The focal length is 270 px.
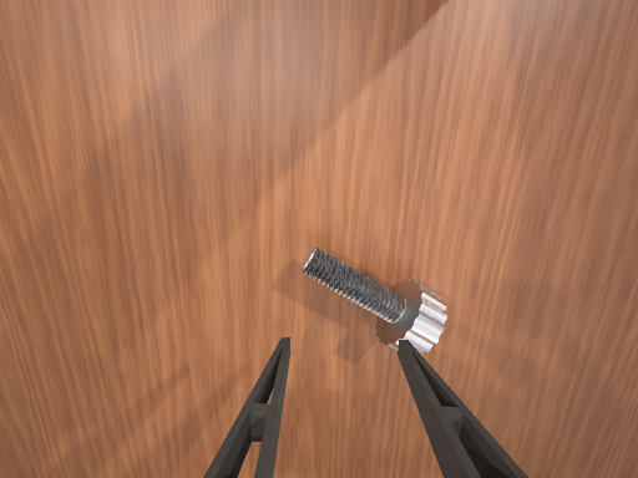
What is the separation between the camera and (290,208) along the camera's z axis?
0.19m

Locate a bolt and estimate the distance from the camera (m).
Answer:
(401,313), 0.172 m

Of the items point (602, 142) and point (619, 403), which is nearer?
point (602, 142)

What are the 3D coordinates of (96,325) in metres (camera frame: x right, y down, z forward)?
(-0.172, 0.067, 0.209)

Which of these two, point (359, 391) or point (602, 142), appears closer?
point (602, 142)

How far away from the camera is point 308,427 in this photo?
23.8 centimetres

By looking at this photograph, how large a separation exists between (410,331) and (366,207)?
84 mm

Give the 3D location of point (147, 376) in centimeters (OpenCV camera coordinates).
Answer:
(-14.1, 11.3, 22.2)

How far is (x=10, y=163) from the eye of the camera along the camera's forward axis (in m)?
0.18

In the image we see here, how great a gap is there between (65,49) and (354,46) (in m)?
0.17

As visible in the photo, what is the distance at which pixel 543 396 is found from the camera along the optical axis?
0.759ft

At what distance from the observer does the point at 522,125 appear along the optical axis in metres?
0.17

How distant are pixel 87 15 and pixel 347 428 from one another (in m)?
0.35

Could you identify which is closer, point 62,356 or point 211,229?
point 211,229

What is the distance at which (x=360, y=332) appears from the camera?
213 millimetres

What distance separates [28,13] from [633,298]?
1.467 ft

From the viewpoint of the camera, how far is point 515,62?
0.16 metres

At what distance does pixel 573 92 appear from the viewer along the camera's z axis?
0.554 feet
